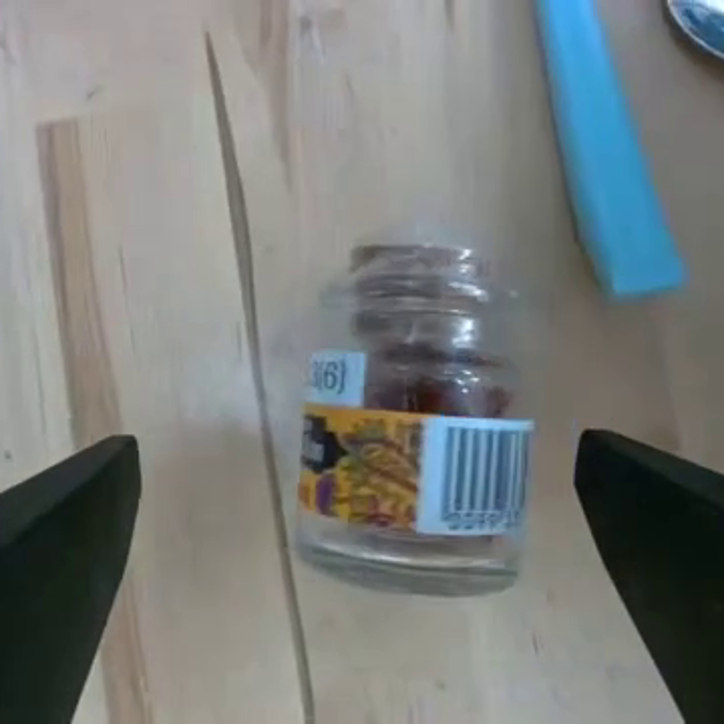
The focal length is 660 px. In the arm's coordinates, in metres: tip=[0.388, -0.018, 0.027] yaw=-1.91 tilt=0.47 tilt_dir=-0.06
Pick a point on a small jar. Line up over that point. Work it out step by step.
Small jar: pixel (417, 449)
Going straight down, the gripper lands at: (377, 469)
Error right in the image ≈ 0.006 m
Error up in the image ≈ 0.003 m
Image right, in the arm's axes = (cos(yaw), sin(yaw)) = (cos(-1.91), sin(-1.91)) = (-0.333, -0.943)
Image up, in the arm's axes = (-sin(yaw), cos(yaw)) = (0.943, -0.333)
Move = error right × image right + error up × image up = 0.006 × (-0.333, -0.943) + 0.003 × (0.943, -0.333) = (0.001, -0.007) m
Target = tip + move = (0.388, -0.018) + (0.001, -0.007) = (0.389, -0.025) m
Length of the move = √(0.001² + (-0.007)²) = 0.007 m
Already lined up (within 0.02 m)? 0.007 < 0.02, so yes
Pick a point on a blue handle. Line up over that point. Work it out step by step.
Blue handle: pixel (640, 268)
Going straight down, the gripper lands at: (377, 469)
Error right in the image ≈ 0.048 m
Error up in the image ≈ 0.037 m
Image right, in the arm's axes = (cos(yaw), sin(yaw)) = (cos(-1.91), sin(-1.91)) = (-0.333, -0.943)
Image up, in the arm's axes = (-sin(yaw), cos(yaw)) = (0.943, -0.333)
Move = error right × image right + error up × image up = 0.048 × (-0.333, -0.943) + 0.037 × (0.943, -0.333) = (0.019, -0.058) m
Target = tip + move = (0.388, -0.018) + (0.019, -0.058) = (0.407, -0.076) m
Length of the move = √(0.019² + (-0.058)²) = 0.061 m
Already lined up (within 0.02 m)? 0.061 ≥ 0.02, so no
